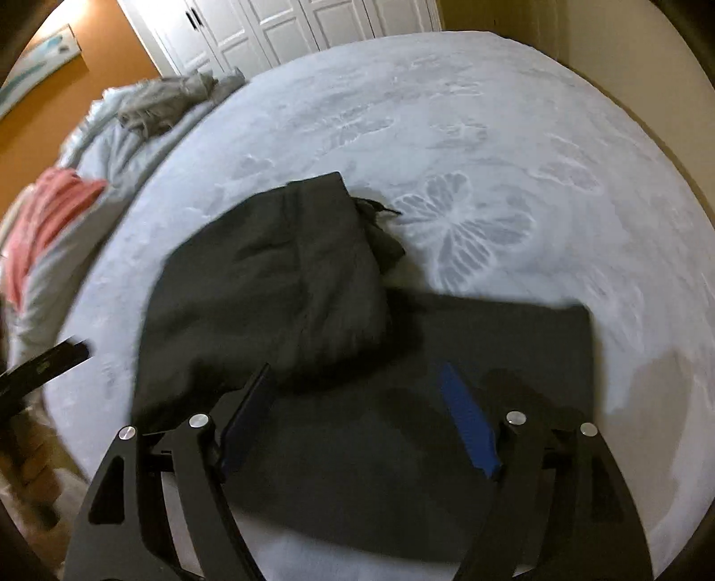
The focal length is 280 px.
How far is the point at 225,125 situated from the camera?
0.611 meters

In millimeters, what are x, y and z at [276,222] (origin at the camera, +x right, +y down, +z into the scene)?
(-62, -52, 202)

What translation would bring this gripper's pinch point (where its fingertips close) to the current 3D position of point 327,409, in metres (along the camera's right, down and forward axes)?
(-0.018, 0.034, 0.022)

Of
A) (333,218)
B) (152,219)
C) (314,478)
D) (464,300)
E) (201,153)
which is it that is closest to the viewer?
(314,478)

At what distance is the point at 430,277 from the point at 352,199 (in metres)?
0.090

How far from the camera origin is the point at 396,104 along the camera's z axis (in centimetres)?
35.7

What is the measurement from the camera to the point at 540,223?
0.182 meters

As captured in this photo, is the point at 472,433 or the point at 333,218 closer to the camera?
the point at 472,433

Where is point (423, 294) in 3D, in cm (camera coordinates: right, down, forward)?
(4.5, 0.3, 18.0)

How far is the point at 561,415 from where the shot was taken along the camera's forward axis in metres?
0.106

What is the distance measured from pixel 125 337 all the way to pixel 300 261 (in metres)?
0.294

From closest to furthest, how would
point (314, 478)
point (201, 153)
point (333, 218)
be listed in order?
point (314, 478) → point (333, 218) → point (201, 153)

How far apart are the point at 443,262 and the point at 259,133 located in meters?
0.464

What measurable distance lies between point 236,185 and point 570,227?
1.349 ft

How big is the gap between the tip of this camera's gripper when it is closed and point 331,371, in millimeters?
33

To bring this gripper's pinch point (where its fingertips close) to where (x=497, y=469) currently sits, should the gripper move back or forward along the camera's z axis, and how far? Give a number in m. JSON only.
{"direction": "back", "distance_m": 0.077}

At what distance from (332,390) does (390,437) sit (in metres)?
0.044

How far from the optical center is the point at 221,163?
43.7cm

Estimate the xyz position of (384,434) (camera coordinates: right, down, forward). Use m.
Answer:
(0.016, 0.080, 0.136)

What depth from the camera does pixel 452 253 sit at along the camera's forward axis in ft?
0.632

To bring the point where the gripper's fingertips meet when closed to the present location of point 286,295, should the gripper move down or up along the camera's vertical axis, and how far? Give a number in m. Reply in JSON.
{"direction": "up", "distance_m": 0.033}

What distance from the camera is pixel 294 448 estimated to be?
142mm

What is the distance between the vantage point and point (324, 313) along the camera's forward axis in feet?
0.511

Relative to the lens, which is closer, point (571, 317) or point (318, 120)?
point (571, 317)

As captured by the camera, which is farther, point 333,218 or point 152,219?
point 152,219

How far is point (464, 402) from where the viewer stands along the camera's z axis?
84mm

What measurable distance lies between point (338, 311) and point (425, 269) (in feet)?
0.245
